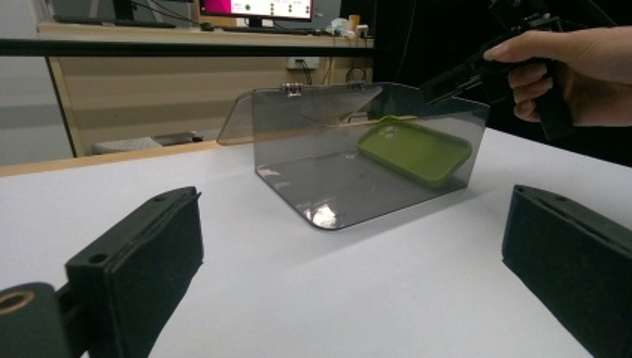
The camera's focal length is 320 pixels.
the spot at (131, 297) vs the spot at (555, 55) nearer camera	The spot at (131, 297).
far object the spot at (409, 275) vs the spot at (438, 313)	The spot at (409, 275).
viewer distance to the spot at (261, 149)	0.366 m.
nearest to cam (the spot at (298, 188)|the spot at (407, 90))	The spot at (298, 188).
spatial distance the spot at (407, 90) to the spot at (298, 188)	0.248 m.
